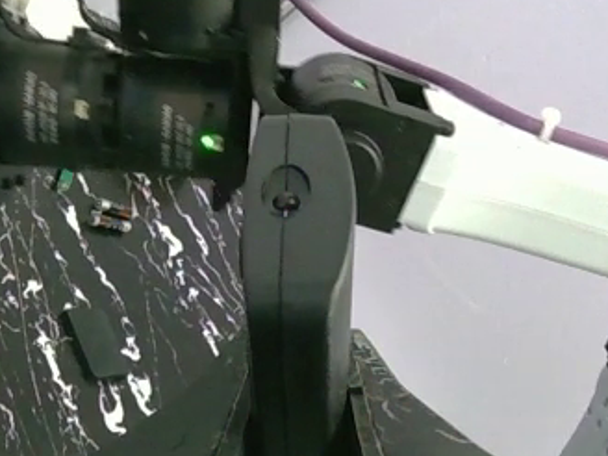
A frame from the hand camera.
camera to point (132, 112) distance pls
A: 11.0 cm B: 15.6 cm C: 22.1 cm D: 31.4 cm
D
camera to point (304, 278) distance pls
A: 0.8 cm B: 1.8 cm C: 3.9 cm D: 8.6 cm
D
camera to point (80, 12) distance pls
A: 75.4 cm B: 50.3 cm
A
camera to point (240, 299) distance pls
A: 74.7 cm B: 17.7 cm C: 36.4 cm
A
